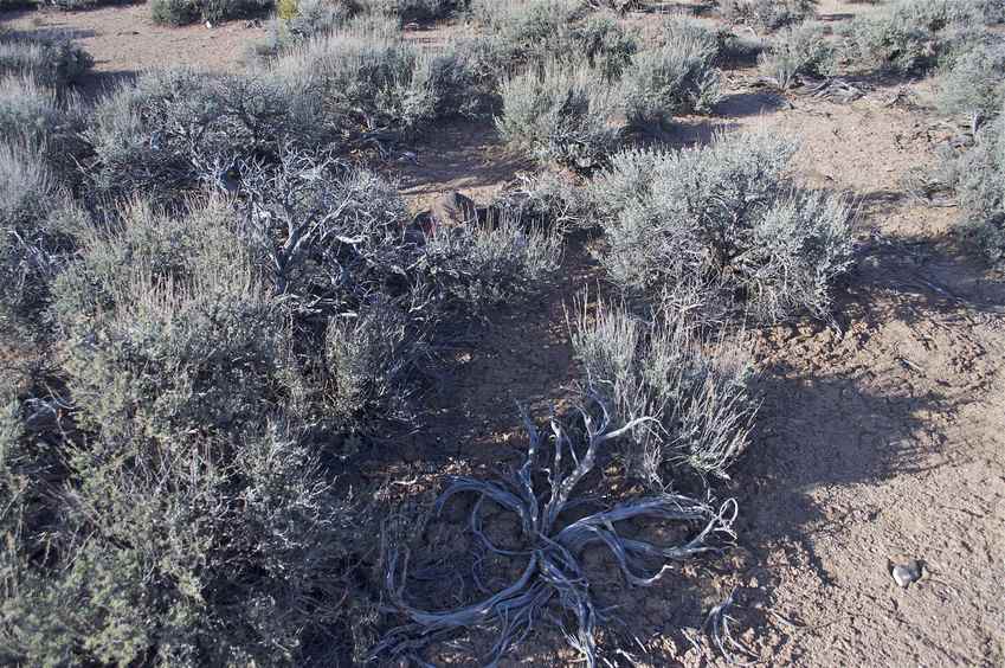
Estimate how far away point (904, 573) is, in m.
3.523
